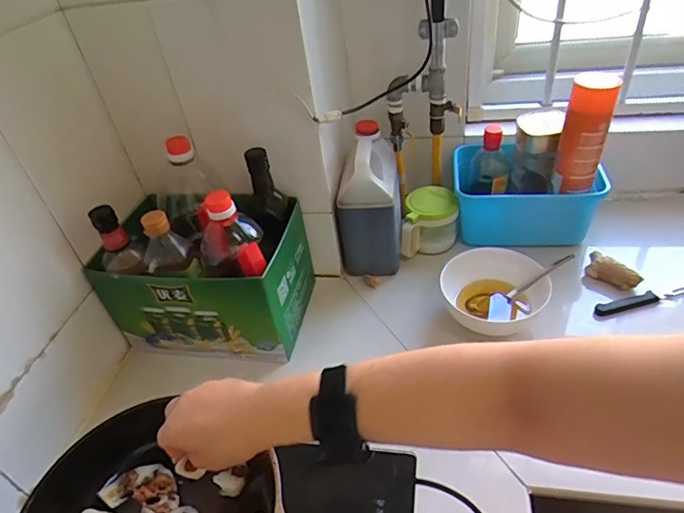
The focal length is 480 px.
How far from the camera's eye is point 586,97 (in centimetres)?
69.4

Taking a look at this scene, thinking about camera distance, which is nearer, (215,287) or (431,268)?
(215,287)

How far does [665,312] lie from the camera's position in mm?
721

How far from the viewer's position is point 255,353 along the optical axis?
2.298ft

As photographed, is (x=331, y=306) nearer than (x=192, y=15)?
No

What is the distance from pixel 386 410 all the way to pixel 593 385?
146 mm

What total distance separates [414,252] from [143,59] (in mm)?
514

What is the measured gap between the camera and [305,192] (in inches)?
29.03

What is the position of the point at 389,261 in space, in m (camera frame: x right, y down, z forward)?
(0.080, 0.008, 0.796)

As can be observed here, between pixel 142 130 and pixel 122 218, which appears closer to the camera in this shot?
pixel 142 130

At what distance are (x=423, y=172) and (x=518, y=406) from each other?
60.3cm

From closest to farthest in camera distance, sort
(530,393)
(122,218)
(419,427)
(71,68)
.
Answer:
(530,393) < (419,427) < (71,68) < (122,218)

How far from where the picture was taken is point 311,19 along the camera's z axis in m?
0.635

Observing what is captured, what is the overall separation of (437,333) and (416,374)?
1.190 feet

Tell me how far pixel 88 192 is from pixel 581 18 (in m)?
0.835

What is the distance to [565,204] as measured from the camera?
74.8cm

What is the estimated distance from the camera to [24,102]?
68.1cm

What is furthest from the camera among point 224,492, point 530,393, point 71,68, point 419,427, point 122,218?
point 122,218

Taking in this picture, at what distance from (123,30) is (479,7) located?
53.8 cm

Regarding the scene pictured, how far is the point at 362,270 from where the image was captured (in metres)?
0.818

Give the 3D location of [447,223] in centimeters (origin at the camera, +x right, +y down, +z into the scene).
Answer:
(17.8, -5.6, 80.8)

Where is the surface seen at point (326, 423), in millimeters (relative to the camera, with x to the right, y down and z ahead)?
(-12, 130, 371)

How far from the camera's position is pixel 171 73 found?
65.3 cm
